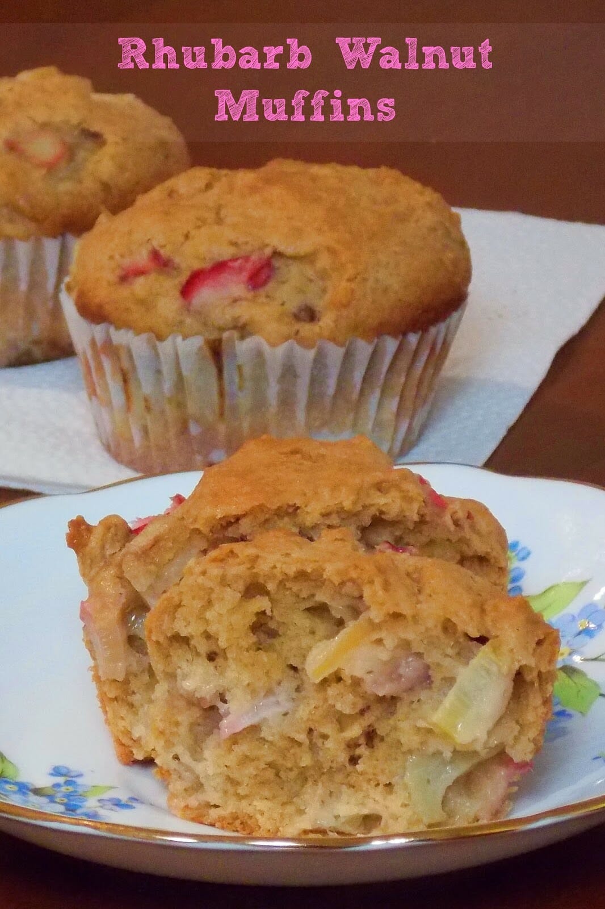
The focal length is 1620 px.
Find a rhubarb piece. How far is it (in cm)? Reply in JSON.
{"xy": [476, 698], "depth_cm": 21.9}
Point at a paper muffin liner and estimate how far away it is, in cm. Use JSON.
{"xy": [250, 389], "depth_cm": 33.9}
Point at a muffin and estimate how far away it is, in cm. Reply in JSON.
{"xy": [242, 516], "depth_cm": 23.6}
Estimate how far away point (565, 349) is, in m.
0.406
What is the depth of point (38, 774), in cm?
23.1
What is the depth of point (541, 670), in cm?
22.0
